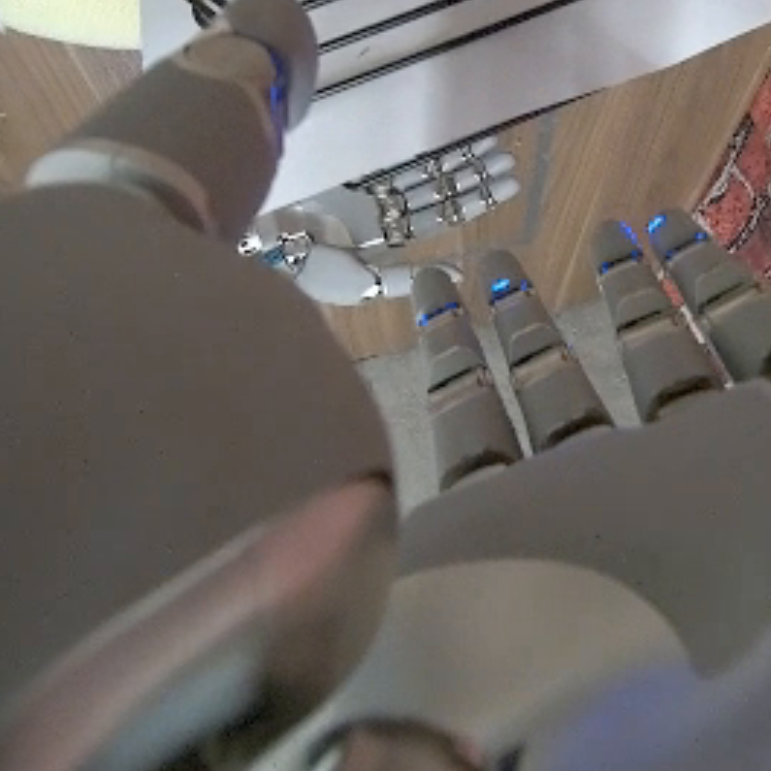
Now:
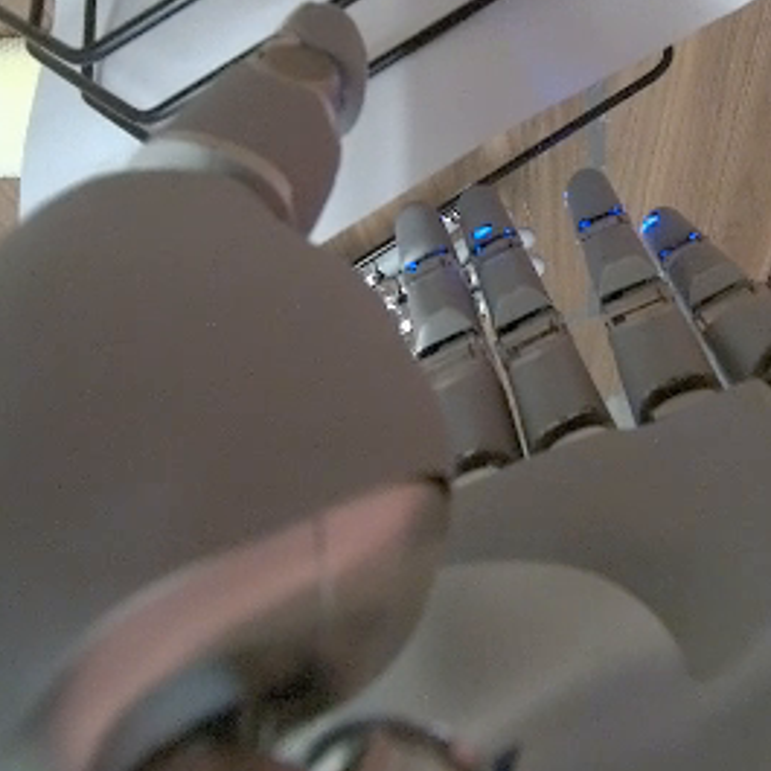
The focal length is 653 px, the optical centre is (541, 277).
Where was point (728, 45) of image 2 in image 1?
hidden
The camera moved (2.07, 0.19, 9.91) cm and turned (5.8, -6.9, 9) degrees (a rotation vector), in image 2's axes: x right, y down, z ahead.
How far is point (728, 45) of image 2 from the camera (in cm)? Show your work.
Match in image 1: hidden, so can't triangulate
Depth by eye ≈ 51.9 cm
